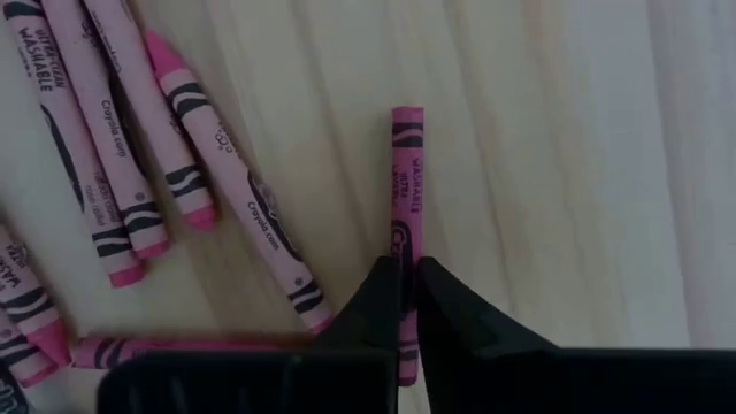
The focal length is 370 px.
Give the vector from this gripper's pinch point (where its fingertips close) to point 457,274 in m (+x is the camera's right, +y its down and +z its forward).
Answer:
(0.012, -0.001, -0.009)

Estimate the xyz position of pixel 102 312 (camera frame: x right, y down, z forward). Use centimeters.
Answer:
(-7.3, 2.8, 10.0)

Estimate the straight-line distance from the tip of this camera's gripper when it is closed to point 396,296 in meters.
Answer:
0.03

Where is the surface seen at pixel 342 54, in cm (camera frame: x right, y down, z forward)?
(-0.7, -3.8, 9.1)

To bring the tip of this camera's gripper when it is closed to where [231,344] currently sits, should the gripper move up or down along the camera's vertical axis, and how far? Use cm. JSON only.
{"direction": "down", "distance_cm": 1.9}

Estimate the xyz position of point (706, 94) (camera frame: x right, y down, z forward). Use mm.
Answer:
(87, -30, 97)

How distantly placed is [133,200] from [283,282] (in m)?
0.04

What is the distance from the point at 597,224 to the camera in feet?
0.33

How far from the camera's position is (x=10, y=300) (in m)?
0.09

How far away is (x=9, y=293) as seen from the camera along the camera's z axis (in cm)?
9.3

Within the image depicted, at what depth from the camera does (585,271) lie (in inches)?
4.09

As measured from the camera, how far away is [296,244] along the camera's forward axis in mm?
99

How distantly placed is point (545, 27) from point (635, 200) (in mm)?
52

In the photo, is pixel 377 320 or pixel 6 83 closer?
pixel 377 320

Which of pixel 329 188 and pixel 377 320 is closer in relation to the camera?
pixel 377 320

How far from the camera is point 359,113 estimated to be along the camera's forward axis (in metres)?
0.09

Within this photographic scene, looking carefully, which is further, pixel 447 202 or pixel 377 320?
pixel 447 202

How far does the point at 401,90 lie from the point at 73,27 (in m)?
0.07

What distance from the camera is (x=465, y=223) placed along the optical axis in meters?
0.10

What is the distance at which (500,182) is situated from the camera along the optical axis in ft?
0.32

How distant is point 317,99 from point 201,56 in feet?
0.10

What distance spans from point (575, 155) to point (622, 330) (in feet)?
0.18

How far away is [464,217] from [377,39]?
0.165 ft

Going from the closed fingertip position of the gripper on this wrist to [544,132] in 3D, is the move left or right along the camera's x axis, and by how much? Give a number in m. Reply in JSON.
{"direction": "right", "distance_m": 0.034}

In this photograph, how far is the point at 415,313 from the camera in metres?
0.10
